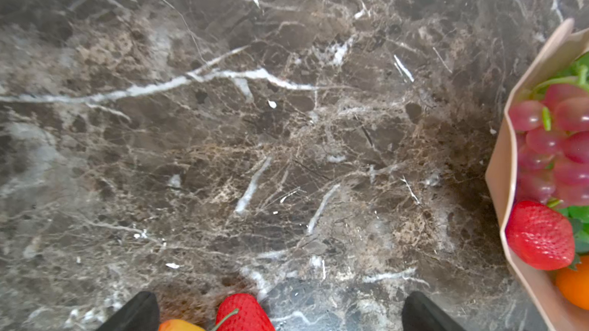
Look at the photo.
Operator: Where does the red strawberry seen at 539,230 sit laterally compared with the fingertips? Give it in metres.
Robot: right: 0.166
Operator: 0.028 meters forward along the gripper axis — would that still leave it short of the red strawberry seen at 539,230? True or false?
Robot: true
